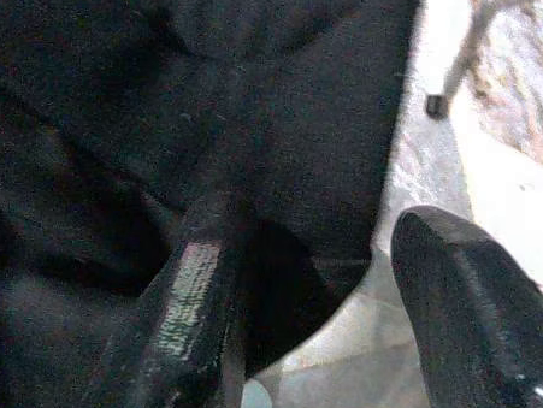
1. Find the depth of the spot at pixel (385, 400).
25.5 in.
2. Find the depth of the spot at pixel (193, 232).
3.1 in.
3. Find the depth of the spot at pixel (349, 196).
3.9 in.
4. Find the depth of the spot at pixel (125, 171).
4.3 in.
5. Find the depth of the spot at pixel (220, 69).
4.5 in.
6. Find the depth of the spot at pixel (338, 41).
3.7 in.
